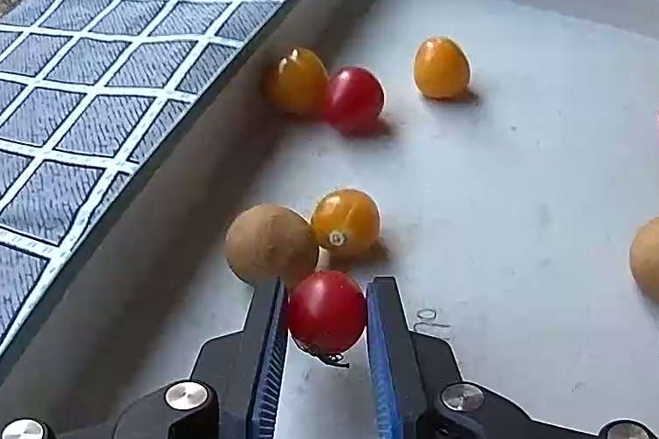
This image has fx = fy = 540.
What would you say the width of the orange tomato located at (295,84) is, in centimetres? 2
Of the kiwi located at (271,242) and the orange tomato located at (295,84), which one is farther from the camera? orange tomato
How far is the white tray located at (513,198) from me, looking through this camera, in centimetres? 17
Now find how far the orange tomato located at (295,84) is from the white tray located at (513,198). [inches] 3
